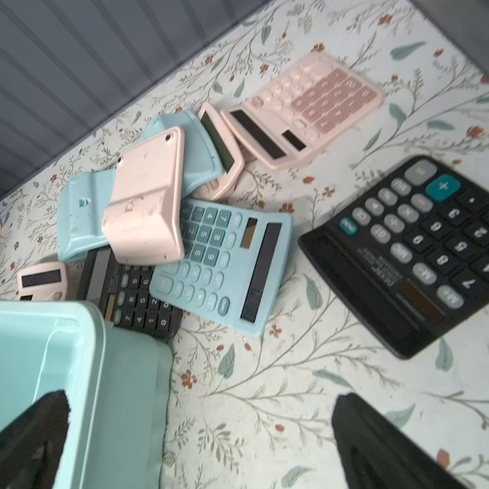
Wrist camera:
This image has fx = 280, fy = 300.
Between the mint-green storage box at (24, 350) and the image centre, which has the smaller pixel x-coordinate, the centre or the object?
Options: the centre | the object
the object
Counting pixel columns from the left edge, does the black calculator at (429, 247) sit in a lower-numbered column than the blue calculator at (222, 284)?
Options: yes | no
no
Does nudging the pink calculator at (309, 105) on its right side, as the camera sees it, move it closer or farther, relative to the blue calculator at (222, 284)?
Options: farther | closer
closer
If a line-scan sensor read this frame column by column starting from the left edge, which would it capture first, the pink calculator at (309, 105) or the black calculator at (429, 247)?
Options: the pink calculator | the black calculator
the pink calculator
